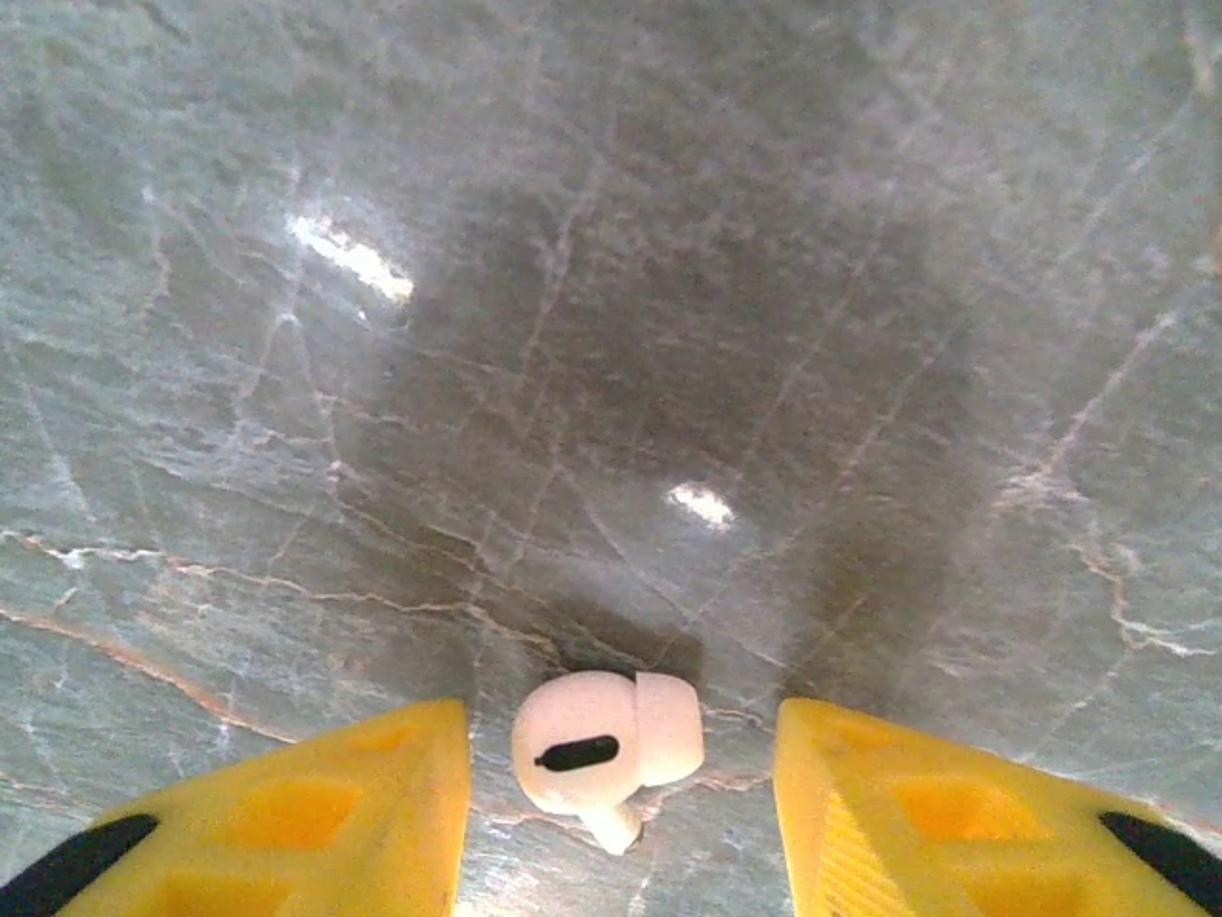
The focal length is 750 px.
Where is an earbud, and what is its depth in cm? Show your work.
Position in the image: (600, 736)
Edge pixels: (547, 811), (661, 675)
Apparent size = sqrt((661 - 547)^2 + (811 - 675)^2) = 177 px
Real size: about 2.0 cm
Distance from the camera = focal length * real size / apparent size = 750 * 2.0 / 177 = 8.5 cm
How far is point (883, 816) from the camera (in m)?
0.064
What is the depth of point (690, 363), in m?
0.069
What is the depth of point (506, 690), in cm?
9.5
